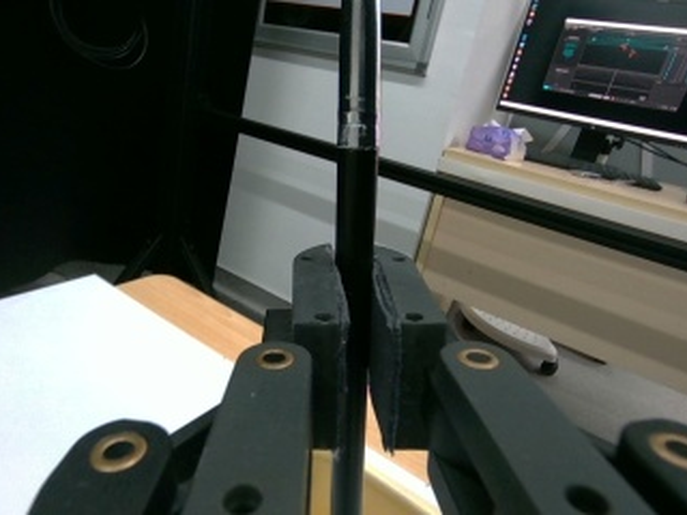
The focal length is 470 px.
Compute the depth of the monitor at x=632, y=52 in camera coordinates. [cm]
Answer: Approximately 140.2 centimeters.
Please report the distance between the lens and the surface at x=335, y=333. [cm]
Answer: Approximately 7.7 centimeters.
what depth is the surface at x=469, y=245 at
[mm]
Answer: Approximately 1354 millimeters.
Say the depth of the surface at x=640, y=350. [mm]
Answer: Approximately 1217 millimeters.
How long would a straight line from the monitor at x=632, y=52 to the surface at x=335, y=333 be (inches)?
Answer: Approximately 66.1 inches.
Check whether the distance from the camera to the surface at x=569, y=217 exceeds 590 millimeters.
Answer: Yes.
